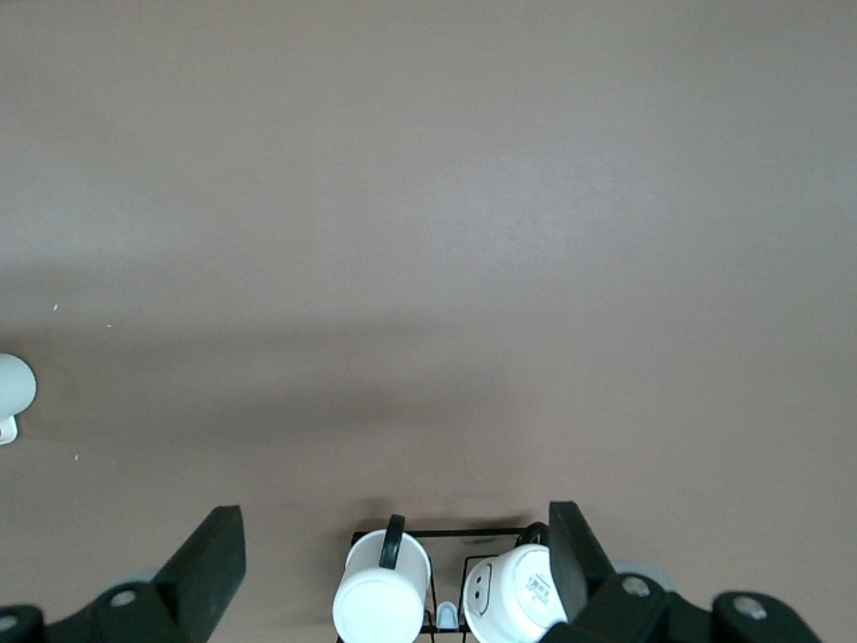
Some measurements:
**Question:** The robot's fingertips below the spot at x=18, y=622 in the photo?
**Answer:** no

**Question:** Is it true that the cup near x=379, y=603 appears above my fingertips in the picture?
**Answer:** no

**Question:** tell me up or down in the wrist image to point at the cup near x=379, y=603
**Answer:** down

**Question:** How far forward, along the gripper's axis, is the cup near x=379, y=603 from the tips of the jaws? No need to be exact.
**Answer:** 29 cm

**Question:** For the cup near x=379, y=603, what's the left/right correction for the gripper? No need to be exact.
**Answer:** left: 4 cm

